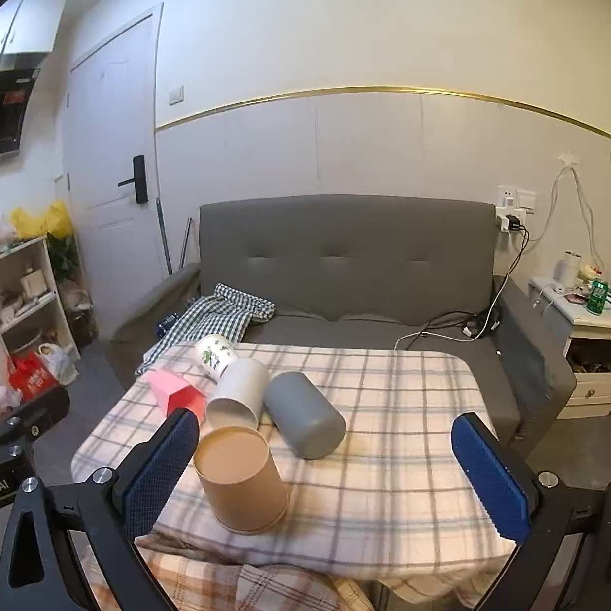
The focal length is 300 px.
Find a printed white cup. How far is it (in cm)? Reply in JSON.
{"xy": [216, 352], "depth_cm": 45.1}
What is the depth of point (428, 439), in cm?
35.8
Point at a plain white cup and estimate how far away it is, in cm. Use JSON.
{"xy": [234, 403], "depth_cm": 37.6}
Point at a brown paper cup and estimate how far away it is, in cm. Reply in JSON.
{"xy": [246, 492], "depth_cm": 22.6}
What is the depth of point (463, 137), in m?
0.88
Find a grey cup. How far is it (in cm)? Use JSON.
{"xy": [311, 425], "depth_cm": 31.7}
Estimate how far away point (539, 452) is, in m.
0.81
